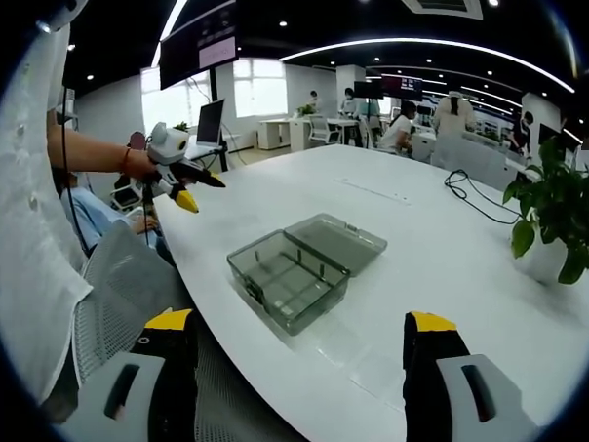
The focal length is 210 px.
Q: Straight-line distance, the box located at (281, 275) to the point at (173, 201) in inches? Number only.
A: 21.6
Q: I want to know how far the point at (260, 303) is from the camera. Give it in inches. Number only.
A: 10.6
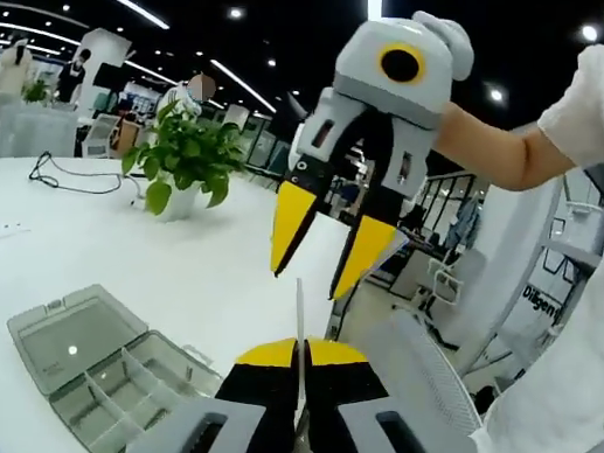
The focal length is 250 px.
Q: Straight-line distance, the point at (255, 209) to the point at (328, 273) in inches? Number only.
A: 21.1
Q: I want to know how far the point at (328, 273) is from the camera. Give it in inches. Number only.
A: 28.7
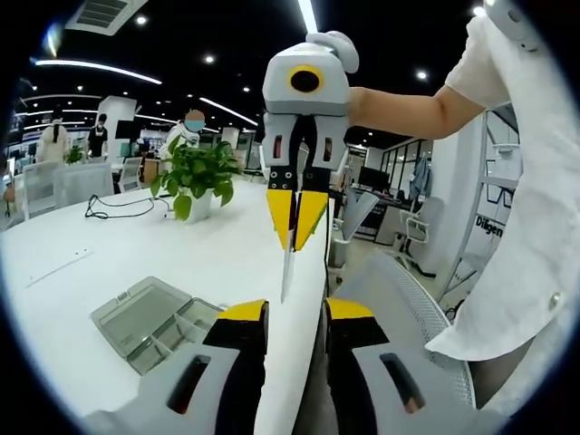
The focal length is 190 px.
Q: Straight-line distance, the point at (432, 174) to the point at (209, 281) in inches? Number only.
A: 113.1
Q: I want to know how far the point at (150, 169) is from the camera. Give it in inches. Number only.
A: 141.0
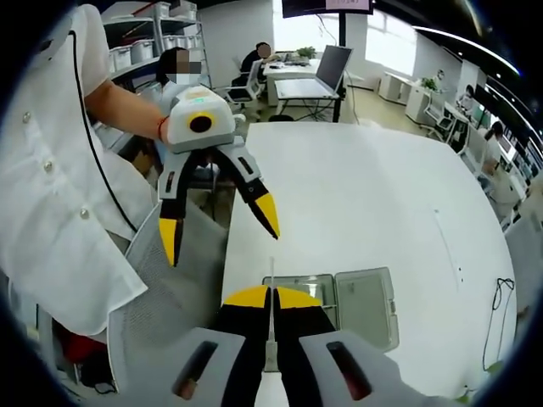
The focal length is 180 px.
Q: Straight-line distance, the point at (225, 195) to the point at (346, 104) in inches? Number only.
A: 111.5
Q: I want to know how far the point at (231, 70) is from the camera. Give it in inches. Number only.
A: 102.8
